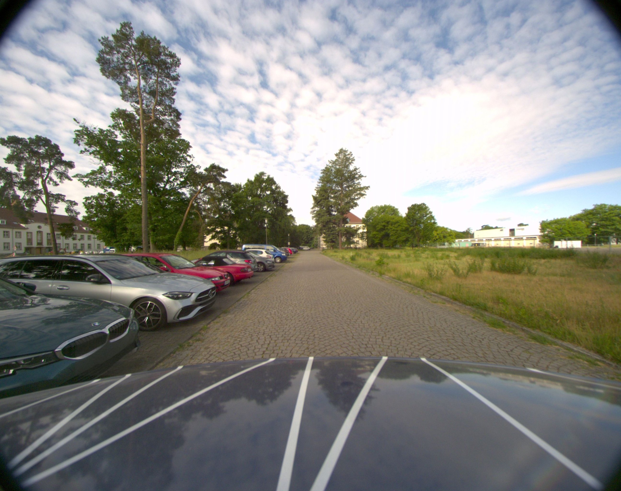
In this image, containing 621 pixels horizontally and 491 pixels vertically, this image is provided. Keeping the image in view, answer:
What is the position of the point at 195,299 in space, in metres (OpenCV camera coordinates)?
(-2.46, 1.09, 4.60)

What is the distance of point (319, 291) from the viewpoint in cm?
782

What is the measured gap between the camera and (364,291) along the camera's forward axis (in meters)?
7.71

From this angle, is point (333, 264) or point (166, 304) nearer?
point (166, 304)

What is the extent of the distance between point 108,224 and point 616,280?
80.5 metres

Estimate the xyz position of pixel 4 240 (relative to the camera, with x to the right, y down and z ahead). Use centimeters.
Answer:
(-9720, -233, 6894)

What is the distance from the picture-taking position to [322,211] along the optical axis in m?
63.6

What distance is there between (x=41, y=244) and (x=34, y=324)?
12121cm

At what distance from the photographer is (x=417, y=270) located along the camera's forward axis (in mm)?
12781

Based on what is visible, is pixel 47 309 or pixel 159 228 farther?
pixel 159 228

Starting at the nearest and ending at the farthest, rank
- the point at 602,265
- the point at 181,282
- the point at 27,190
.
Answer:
the point at 181,282 → the point at 602,265 → the point at 27,190

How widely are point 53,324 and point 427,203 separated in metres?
59.6

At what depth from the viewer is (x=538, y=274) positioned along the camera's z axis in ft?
33.4

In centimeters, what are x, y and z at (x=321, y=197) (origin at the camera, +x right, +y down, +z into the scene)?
(289, -1422, 6167)

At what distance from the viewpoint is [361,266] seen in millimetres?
16138

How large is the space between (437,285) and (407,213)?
158 ft

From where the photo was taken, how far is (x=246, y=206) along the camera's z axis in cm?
7316

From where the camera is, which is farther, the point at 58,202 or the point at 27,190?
the point at 58,202

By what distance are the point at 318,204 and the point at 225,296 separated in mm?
58412

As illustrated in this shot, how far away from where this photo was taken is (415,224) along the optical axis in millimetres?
52824

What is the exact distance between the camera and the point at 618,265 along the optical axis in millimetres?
11188

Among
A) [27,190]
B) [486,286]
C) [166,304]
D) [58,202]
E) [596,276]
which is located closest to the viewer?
[166,304]

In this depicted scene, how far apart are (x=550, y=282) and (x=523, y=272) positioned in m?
3.32
